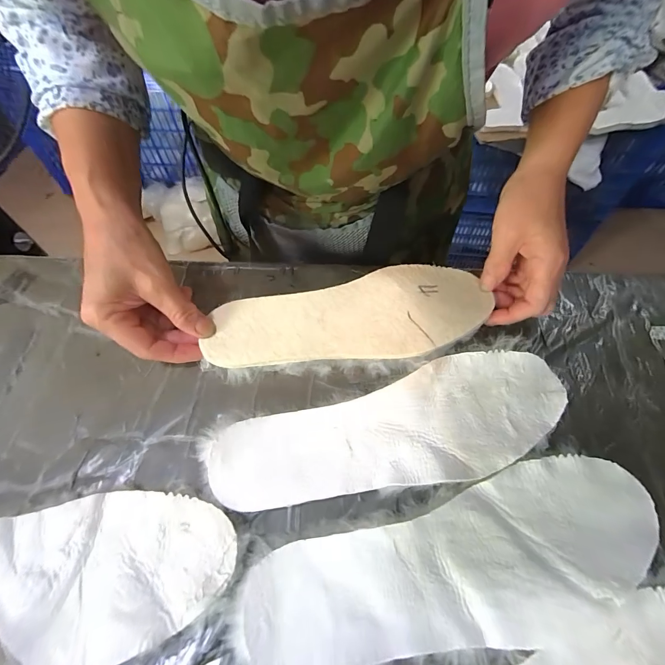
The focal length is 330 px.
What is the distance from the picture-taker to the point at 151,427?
0.261m

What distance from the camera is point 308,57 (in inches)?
5.96

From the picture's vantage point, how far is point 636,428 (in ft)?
0.831

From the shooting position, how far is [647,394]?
0.263 metres

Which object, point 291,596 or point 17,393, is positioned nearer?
point 291,596

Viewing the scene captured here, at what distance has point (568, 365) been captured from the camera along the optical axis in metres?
0.283

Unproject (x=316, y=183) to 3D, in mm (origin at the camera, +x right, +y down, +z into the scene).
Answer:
(-11, -110, 252)

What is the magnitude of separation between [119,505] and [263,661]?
0.129 metres

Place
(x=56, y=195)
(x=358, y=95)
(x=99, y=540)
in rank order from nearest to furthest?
(x=358, y=95) < (x=99, y=540) < (x=56, y=195)

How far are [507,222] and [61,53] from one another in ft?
1.160

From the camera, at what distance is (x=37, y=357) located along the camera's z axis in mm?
296

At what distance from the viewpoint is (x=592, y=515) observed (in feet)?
0.675

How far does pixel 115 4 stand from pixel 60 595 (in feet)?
1.006

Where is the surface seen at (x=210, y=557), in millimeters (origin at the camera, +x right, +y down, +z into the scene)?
(-73, 137, 202)

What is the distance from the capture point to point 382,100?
184mm

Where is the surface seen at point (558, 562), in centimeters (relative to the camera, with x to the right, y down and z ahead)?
(13.7, 14.0, 19.3)

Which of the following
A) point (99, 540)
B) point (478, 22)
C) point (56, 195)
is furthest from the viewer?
point (56, 195)

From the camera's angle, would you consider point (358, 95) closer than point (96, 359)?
Yes

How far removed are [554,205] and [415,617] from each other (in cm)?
30.1

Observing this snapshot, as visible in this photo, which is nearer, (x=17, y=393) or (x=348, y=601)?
(x=348, y=601)

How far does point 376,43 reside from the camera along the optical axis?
5.99 inches

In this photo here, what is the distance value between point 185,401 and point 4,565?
13.3 centimetres

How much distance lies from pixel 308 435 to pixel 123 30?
24.6cm
